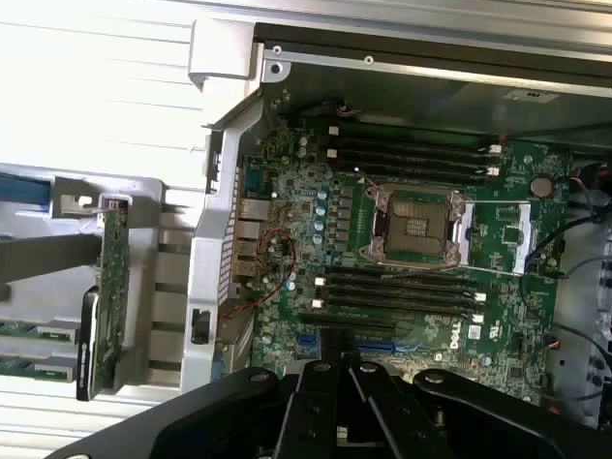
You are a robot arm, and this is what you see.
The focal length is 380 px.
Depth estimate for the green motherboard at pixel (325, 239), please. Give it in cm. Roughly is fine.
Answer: 36 centimetres.
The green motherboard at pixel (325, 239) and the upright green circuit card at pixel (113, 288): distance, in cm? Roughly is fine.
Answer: 19 centimetres.
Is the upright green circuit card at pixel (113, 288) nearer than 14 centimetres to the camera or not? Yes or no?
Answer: No.
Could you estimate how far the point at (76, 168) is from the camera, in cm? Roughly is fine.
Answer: 38 centimetres.
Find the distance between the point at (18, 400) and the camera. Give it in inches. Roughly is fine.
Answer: 15 inches.
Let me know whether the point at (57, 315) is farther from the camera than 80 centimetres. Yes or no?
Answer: No.
